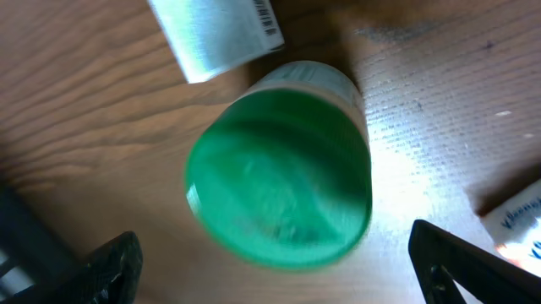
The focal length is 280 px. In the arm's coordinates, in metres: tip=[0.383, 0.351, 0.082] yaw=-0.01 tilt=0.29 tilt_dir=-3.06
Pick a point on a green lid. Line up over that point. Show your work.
Green lid: pixel (279, 176)
Going straight down, the gripper lands at: (273, 237)
Error right in the picture ≈ 0.002 m
Error up in the picture ≈ 0.028 m
Picture right, in the arm's axes = (cos(yaw), sin(yaw)) = (cos(-0.01), sin(-0.01)) = (1.000, -0.010)
Picture up, in the arm's axes = (-sin(yaw), cos(yaw)) = (0.010, 1.000)
Move = error right · picture right + error up · picture up = 0.002 · (1.000, -0.010) + 0.028 · (0.010, 1.000) = (0.002, 0.028) m
New position = tip + move = (0.383, 0.351) + (0.002, 0.028) = (0.385, 0.379) m
Distance to move = √(0.002² + 0.028²) = 0.028 m
Already lined up (within 0.02 m)? 0.028 ≥ 0.02, so no
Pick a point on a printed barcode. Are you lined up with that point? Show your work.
Printed barcode: pixel (266, 16)
Going straight down, the gripper lands at: (273, 237)
Error right in the picture ≈ -0.022 m
Error up in the picture ≈ 0.074 m
Picture right, in the arm's axes = (cos(yaw), sin(yaw)) = (cos(-0.01), sin(-0.01)) = (1.000, -0.010)
Picture up, in the arm's axes = (-sin(yaw), cos(yaw)) = (0.010, 1.000)
Move = error right · picture right + error up · picture up = -0.022 · (1.000, -0.010) + 0.074 · (0.010, 1.000) = (-0.021, 0.074) m
New position = tip + move = (0.383, 0.351) + (-0.021, 0.074) = (0.362, 0.425) m
Distance to move = √((-0.021)² + 0.074²) = 0.077 m
Lined up (within 0.02 m)? 0.077 ≥ 0.02, so no
